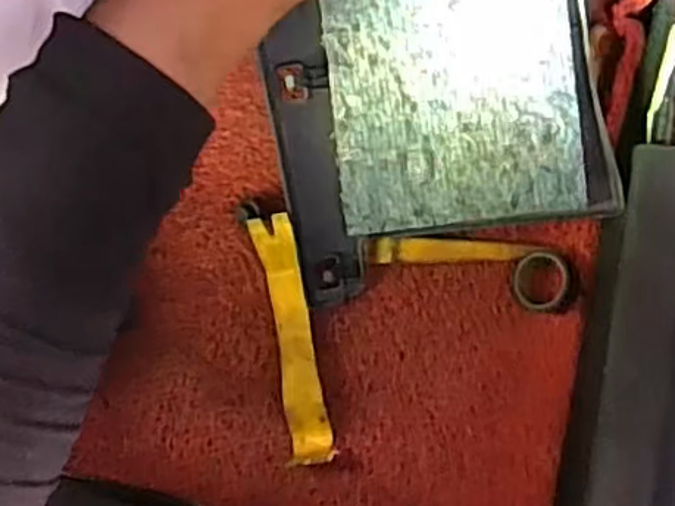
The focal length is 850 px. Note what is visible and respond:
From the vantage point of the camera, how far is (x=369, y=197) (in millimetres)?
598

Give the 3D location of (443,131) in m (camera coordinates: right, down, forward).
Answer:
(0.074, -0.084, 0.589)

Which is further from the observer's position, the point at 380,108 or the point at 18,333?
the point at 380,108

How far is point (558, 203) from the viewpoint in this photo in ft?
1.853

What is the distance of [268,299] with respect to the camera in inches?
24.04

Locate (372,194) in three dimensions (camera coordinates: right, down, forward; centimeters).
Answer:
(2.5, -4.1, 59.8)

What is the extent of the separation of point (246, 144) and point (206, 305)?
0.121 metres

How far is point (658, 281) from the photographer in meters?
0.542

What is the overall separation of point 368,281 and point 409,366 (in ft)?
0.222

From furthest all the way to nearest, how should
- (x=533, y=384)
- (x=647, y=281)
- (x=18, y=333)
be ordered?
(x=533, y=384) → (x=647, y=281) → (x=18, y=333)

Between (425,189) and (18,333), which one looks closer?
(18,333)

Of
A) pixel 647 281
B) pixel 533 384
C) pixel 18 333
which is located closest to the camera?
pixel 18 333

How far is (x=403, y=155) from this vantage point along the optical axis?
595mm

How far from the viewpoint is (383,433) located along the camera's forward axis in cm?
59.7

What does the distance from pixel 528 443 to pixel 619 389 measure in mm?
86

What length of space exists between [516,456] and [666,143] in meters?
0.235

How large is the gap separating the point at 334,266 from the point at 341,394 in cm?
9.0

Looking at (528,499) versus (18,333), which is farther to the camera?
(528,499)

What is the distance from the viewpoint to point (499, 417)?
0.599 meters

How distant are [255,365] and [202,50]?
0.415m

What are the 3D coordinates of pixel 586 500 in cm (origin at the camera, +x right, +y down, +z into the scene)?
(15.5, 15.5, 53.1)

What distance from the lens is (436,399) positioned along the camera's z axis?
60.4 cm

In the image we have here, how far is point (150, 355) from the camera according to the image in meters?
0.601
